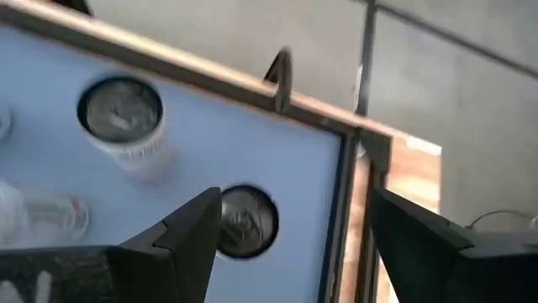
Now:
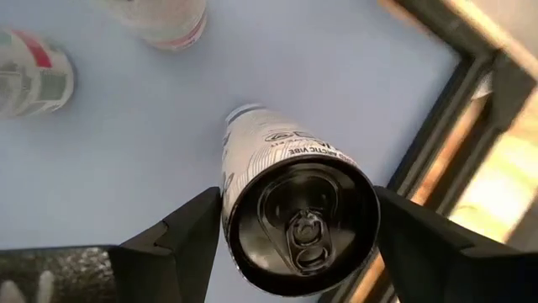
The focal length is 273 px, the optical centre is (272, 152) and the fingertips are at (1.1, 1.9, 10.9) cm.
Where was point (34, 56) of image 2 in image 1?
[72, 204]
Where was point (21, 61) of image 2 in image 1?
[67, 207]
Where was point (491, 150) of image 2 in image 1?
[385, 185]
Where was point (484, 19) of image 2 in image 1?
[343, 113]
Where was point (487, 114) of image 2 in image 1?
[371, 165]
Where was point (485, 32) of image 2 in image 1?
[345, 119]
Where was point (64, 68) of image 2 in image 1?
[85, 208]
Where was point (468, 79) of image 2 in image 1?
[348, 148]
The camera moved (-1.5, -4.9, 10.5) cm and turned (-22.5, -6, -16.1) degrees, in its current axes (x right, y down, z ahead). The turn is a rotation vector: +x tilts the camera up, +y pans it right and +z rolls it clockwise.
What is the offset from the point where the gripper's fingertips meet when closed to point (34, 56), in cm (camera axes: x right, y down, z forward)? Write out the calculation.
Match in image 1: (72, 204)
Lens distortion: small
With the camera's turn undone = (72, 204) rotated by (22.5, 6, 16.1) degrees = (114, 44)
Disparity in x = 114 − 34 = 80 px
Pixels from centre = 114 − 272 = -158 px
Depth = (focal length × move right − pixels from centre × move ahead) / disparity = (273 × (-1.5) − (-158) × 10.5) / 80 = (-409.5 − (-1659)) / 80 = 1249.5 / 80 = 15.6 cm
Right of the camera ≈ -13.8 cm
Down from the camera ≈ -5.5 cm
From the fingertips = (right, down, depth) − fingertips = (-13.8, -5.5, 15.6) − (1.1, 1.9, 10.9) = (-14.9, -7.4, 4.7) cm
Between the fingers? no
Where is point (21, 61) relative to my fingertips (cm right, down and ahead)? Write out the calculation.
Match in image 1: (67, 207)
Lens distortion: small
With the camera's turn undone = (67, 207) rotated by (22.5, 6, 16.1) degrees = (110, 46)
Disparity in x = 110 − 21 = 89 px
Pixels from centre = 110 − 272 = -162 px
Depth = (focal length × move right − pixels from centre × move ahead) / disparity = (273 × (-1.5) − (-162) × 10.5) / 89 = (-409.5 − (-1701)) / 89 = 1291.5 / 89 = 14.5 cm
Right of the camera ≈ -13.5 cm
Down from the camera ≈ -4.9 cm
From the fingertips = (right, down, depth) − fingertips = (-13.5, -4.9, 14.5) − (1.1, 1.9, 10.9) = (-14.6, -6.8, 3.6) cm
Between the fingers? no
